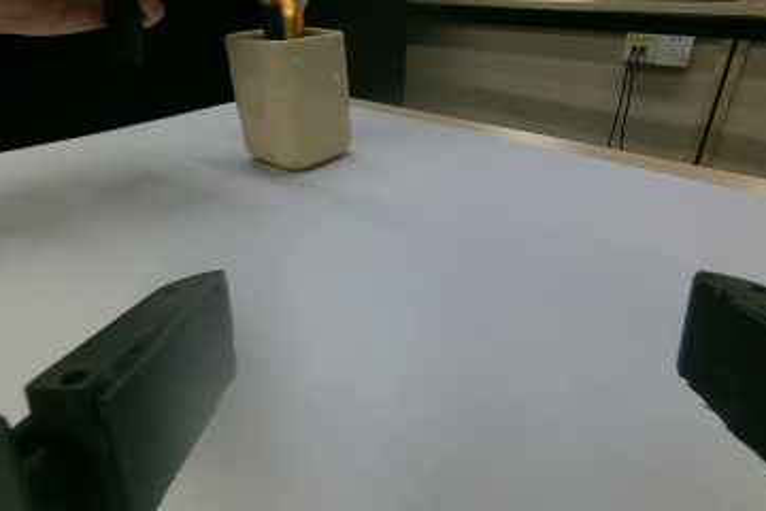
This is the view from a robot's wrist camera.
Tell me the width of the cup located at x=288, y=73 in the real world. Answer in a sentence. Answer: In reality, the cup located at x=288, y=73 is 9.8 centimeters wide.
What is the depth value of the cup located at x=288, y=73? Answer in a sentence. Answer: The image puts the cup located at x=288, y=73 at a depth of 36.5 centimeters.
